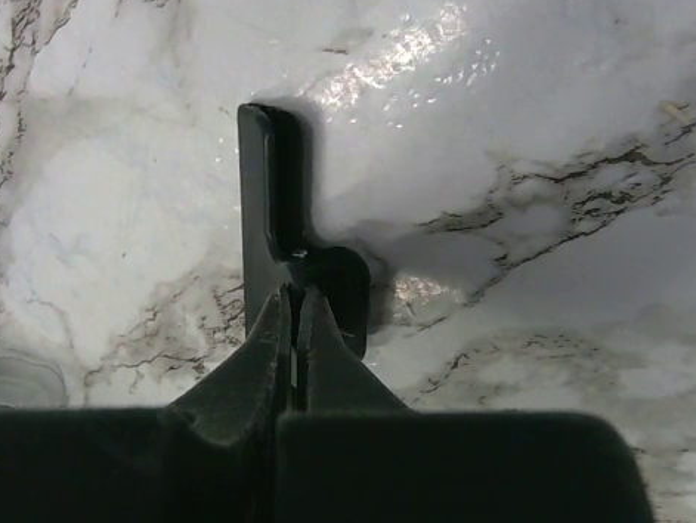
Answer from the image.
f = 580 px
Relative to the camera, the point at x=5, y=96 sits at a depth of 20 centimetres.
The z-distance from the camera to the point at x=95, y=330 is 23 centimetres.
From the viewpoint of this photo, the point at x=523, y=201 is 14 centimetres away.
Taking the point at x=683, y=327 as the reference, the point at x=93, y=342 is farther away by 10 centimetres.
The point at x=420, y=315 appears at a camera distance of 16 centimetres.
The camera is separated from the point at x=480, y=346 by 16 centimetres.
